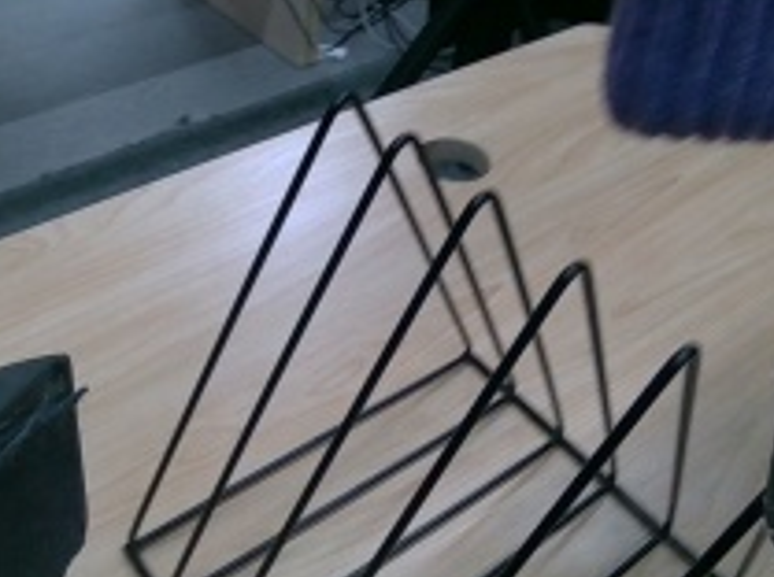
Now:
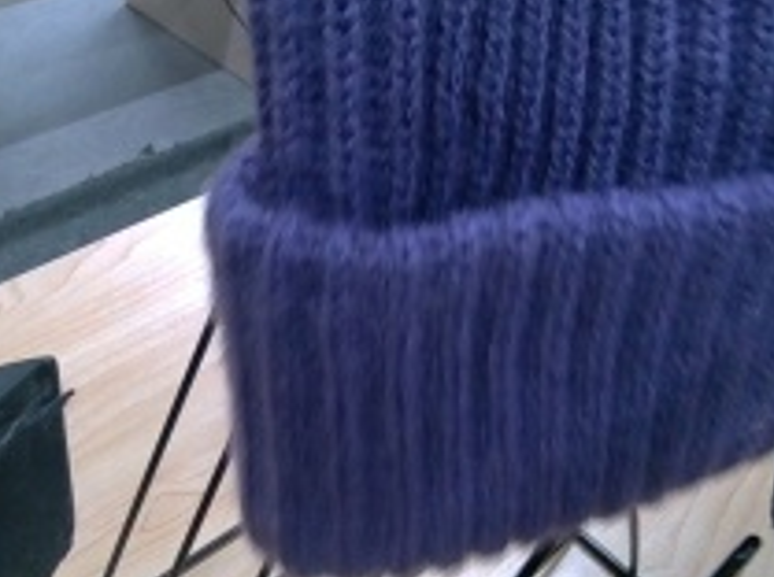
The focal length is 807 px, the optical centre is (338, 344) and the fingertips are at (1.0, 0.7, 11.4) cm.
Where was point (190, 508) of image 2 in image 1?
[228, 443]
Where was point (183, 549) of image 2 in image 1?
[220, 481]
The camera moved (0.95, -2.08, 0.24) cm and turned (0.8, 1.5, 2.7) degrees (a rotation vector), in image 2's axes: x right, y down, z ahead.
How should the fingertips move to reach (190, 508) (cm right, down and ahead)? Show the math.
Same point in image 1: (228, 443)
Lens distortion: small
With the camera's turn undone = (228, 443) rotated by (-0.8, -1.5, -2.7) degrees = (211, 460)
Disparity in y = 460 - 508 = -48 px
Pixels from centre = 460 - 344 = 116 px
Depth = (focal length * move down - pixels from centre * move ahead) / disparity = (807 * (-2.08) - 116 * 0.24) / (-48) = (-1678.56 - 27.84) / (-48) = -1706.4 / (-48) = 35.6 cm
Right of the camera = (x - centre x) * depth / focal length = (190 - 338) * 35.6 / 807 = -6.5 cm
Down from the camera = (y - centre y) * depth / focal length = (508 - 344) * 35.6 / 807 = 7.2 cm
From the fingertips = (right, down, depth) - fingertips = (-6.5, 7.2, 35.6) - (1.0, 0.7, 11.4) = (-7.5, 6.5, 24.2) cm
Between the fingers? no
